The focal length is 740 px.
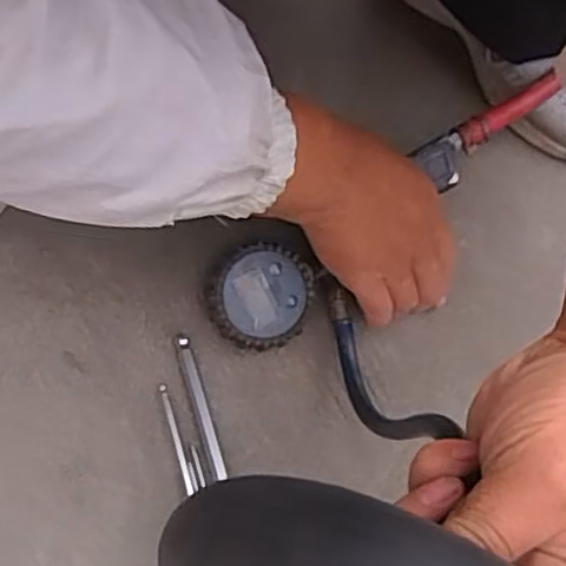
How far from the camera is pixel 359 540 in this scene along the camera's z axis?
19.2 cm

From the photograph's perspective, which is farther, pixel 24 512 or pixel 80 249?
pixel 80 249

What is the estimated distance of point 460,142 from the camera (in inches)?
21.72

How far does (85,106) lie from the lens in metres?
0.261

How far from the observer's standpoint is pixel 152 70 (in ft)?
0.908

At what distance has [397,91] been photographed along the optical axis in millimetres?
656

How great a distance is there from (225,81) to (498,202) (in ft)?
1.048

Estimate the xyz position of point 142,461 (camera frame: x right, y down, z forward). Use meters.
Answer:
(-0.094, 0.120, 0.478)

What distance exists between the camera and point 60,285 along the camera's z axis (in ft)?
1.719

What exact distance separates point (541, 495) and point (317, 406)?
28.7 centimetres

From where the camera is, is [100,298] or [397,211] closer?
[397,211]

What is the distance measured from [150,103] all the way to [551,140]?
1.308 ft

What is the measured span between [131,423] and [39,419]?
0.064m

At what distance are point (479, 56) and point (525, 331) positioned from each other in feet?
0.693

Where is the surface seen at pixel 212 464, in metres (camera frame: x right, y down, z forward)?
(-0.046, 0.121, 0.481)

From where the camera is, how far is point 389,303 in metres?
0.488

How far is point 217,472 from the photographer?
478mm

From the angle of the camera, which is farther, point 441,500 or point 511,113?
point 511,113

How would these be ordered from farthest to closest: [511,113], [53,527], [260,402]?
[511,113], [260,402], [53,527]

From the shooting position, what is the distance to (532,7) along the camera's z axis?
707 mm

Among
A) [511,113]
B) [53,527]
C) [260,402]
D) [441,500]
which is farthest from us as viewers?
[511,113]

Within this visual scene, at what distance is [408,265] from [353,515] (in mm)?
296

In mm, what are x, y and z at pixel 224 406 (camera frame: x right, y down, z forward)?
(-40, 85, 503)
